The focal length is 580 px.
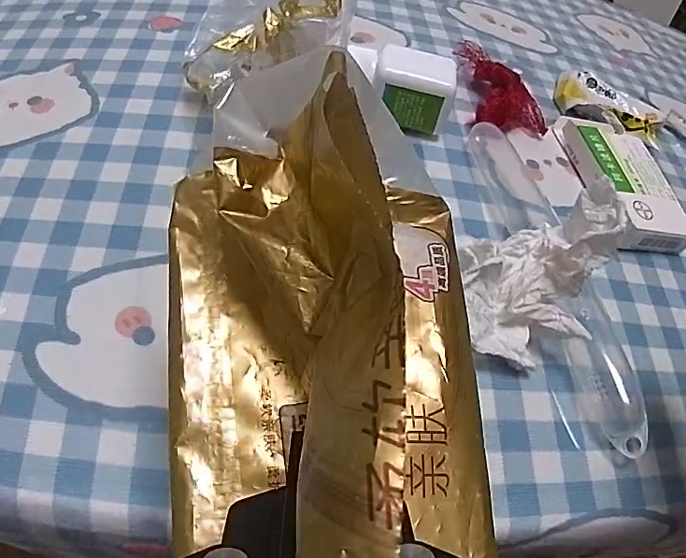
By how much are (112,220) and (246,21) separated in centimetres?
13.7

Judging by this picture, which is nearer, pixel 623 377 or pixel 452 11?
pixel 623 377

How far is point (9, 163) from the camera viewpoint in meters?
0.27

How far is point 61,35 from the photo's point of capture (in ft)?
1.15

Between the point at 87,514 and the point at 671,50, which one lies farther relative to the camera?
the point at 671,50

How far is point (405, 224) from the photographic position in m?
0.17

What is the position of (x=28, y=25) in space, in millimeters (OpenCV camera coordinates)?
(-233, -195, 357)

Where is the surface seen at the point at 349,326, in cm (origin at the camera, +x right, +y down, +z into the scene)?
(0.1, 0.7, 9.0)

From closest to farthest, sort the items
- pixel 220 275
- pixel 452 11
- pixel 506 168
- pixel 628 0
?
pixel 220 275, pixel 506 168, pixel 452 11, pixel 628 0

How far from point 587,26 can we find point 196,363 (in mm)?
582

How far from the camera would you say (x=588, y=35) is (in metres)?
0.52

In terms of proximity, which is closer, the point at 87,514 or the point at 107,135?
the point at 87,514

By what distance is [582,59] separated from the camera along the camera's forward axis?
47.8 cm

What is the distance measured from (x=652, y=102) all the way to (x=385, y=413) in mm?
514

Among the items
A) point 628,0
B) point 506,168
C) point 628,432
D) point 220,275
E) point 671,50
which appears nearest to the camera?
point 220,275

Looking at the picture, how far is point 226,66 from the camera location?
29.2 cm

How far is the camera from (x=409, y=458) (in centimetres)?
13.2

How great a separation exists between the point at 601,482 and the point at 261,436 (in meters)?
0.17

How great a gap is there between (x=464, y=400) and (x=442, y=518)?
32 millimetres

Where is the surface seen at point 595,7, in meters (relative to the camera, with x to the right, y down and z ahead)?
(0.307, -0.330, 0.592)

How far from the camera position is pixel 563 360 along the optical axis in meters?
0.27

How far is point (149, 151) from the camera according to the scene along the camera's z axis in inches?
11.55

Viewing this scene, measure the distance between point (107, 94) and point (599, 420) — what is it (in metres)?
0.33
